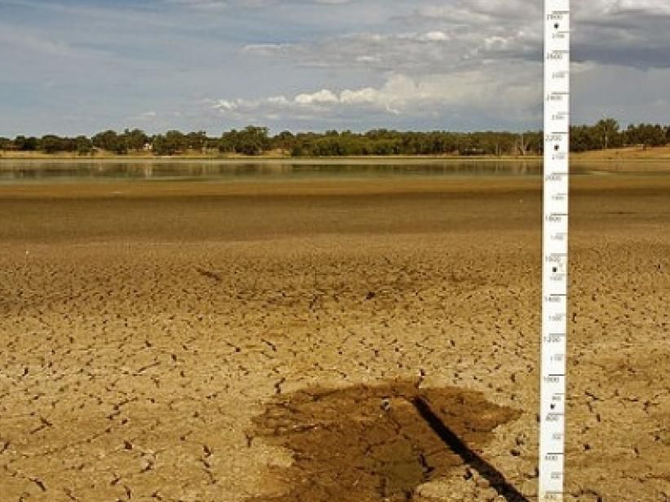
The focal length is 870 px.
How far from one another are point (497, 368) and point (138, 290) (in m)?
6.52

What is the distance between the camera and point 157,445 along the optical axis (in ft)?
21.3

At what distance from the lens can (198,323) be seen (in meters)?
10.8

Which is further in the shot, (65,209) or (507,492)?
(65,209)

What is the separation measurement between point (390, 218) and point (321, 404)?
61.7 ft

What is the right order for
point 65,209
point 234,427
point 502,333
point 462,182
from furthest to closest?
point 462,182
point 65,209
point 502,333
point 234,427

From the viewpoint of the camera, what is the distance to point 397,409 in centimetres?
727

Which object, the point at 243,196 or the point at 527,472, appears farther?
the point at 243,196

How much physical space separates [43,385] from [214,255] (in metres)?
9.24

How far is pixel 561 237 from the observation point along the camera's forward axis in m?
4.25

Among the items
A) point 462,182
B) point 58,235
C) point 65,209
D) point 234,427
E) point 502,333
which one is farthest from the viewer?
point 462,182

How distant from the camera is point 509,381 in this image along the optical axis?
8096 mm

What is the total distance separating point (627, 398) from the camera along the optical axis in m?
7.48

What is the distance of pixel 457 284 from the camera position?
13.3 metres

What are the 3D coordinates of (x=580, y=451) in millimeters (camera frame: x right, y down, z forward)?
(1768, 1449, 6244)

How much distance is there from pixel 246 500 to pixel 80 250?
1384 centimetres

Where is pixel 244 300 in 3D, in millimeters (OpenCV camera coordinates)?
(-1267, 692, 12284)

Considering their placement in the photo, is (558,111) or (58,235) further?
(58,235)

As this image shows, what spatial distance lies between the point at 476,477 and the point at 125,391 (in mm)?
3508

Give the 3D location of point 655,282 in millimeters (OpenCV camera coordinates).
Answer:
(4918, 491, 13253)

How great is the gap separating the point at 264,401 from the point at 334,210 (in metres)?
21.5

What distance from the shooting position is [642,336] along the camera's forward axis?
31.9 feet

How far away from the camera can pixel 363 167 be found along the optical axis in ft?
248
